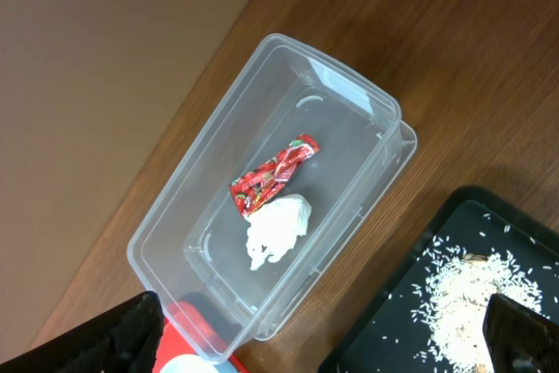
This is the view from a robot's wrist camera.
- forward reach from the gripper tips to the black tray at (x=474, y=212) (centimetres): 24.2
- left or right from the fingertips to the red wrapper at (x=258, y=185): left
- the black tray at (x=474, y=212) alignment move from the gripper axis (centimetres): right 16.0, down 10.4
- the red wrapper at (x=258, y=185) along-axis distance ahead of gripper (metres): 0.324
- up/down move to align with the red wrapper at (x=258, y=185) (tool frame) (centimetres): down 11.1
